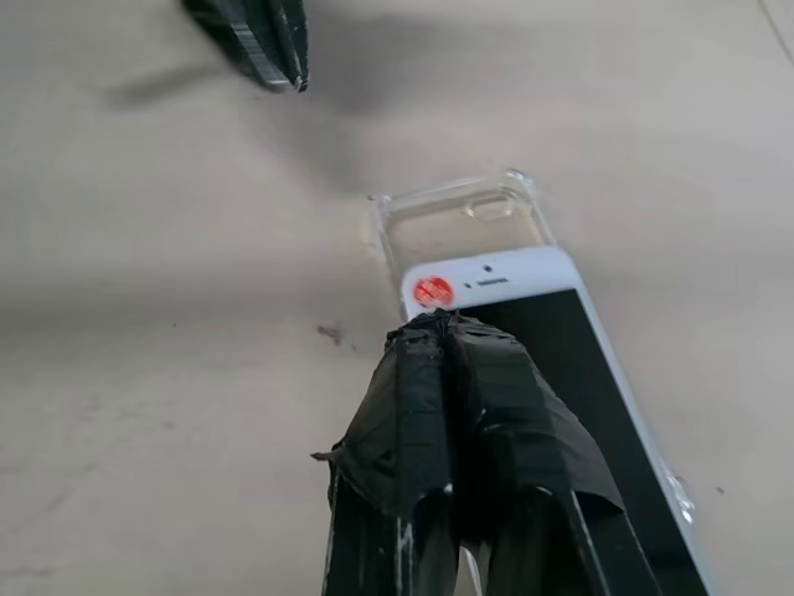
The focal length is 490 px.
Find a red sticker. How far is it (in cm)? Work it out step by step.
Location: (431, 291)
Opposite edges: (413, 292), (453, 292)
Apparent span = 453 - 413 = 40 px
True span ~ 1.2 cm
Depth = focal length * true span / apparent span = 490 * 1.2 / 40 = 14.7 cm
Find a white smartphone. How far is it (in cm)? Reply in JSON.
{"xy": [527, 292], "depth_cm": 14.8}
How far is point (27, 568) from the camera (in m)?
0.12
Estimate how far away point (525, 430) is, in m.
0.06
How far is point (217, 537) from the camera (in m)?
0.12
